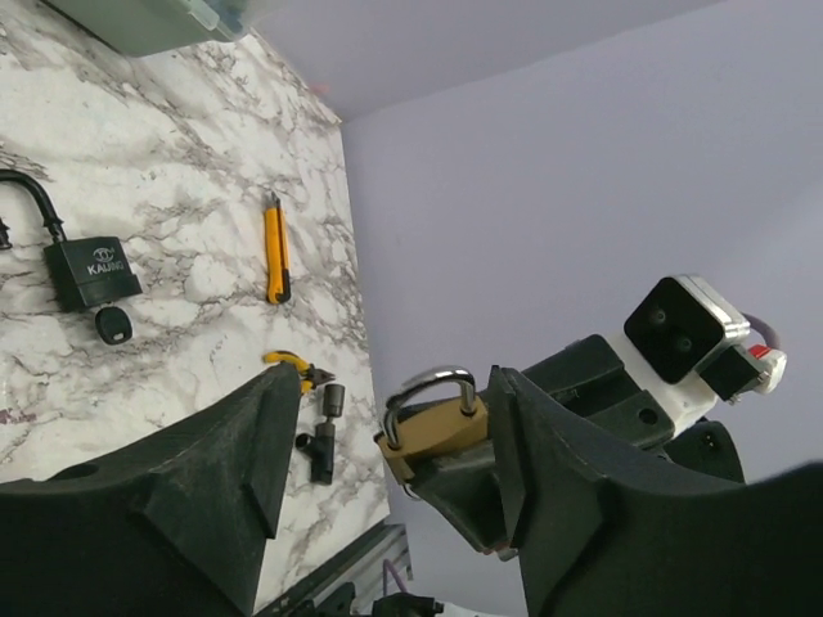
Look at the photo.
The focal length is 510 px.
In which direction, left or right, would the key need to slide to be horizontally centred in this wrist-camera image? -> right
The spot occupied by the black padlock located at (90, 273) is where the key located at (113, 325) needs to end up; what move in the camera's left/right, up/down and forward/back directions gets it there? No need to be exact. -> 5 mm to the left; 37 mm up; 19 mm back
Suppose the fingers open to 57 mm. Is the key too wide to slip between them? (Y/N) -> N
